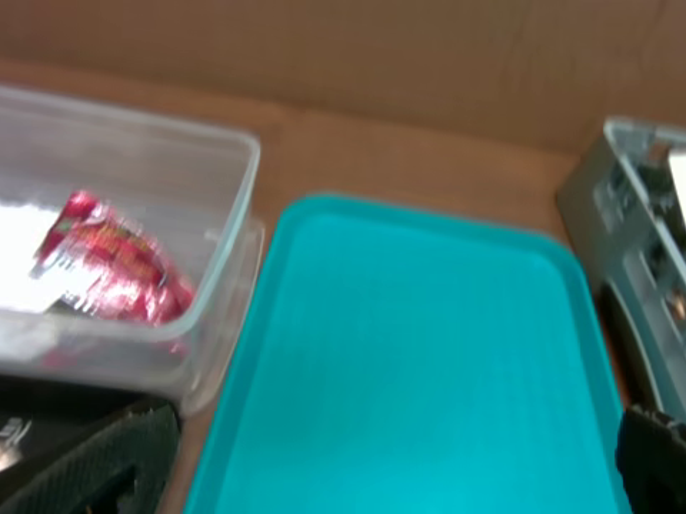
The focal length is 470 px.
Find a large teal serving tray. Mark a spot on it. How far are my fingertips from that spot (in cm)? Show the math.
Where the fingertips would meet: pixel (394, 422), depth ≈ 9.5 cm
Large teal serving tray: pixel (420, 400), depth ≈ 35.2 cm
Ahead = object depth - fingertip depth = 35.2 - 9.5 = 25.7 cm
Right of the fingertips ≈ 1.8 cm
Down from the fingertips ≈ 7.4 cm
Total distance = sqrt(ahead^2 + right^2 + down^2) = sqrt(25.7^2 + 1.8^2 + 7.4^2) = 26.8 cm
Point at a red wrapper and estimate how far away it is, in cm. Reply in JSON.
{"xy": [126, 284], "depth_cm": 32.6}
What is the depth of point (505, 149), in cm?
61.3
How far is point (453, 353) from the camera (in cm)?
38.6
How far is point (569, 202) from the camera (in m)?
0.53
